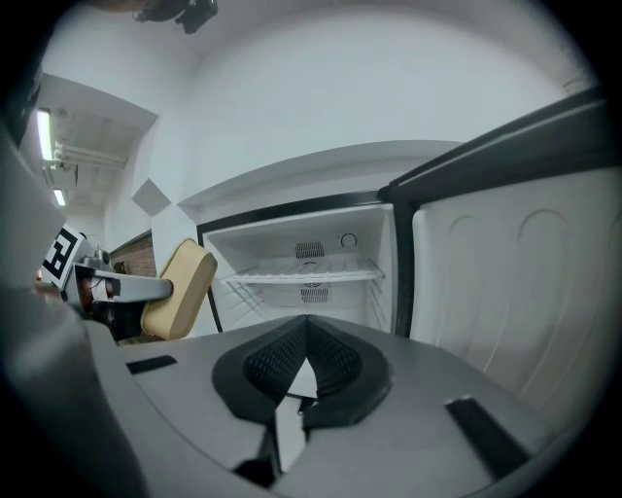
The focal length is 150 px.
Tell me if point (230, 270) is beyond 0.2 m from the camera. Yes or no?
Yes.

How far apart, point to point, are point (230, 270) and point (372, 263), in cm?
36 cm.

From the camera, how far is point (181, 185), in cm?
65 cm.

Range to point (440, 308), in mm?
105 mm.

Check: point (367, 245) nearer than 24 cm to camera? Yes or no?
No.

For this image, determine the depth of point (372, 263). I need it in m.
0.33 m.

